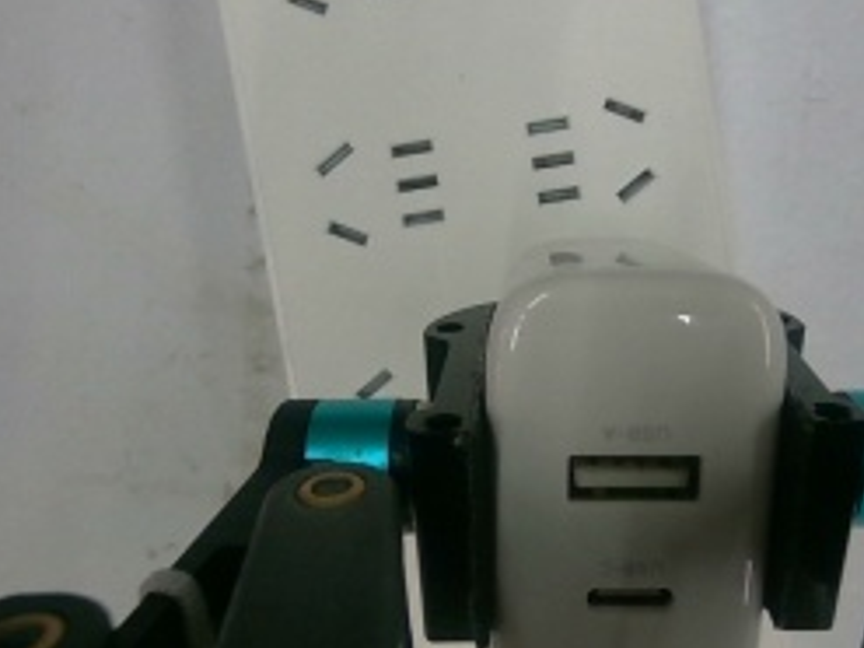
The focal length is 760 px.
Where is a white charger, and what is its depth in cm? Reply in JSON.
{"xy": [634, 380], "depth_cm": 8.6}
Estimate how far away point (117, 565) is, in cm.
17.5
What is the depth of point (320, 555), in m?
0.066
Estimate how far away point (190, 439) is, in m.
0.173
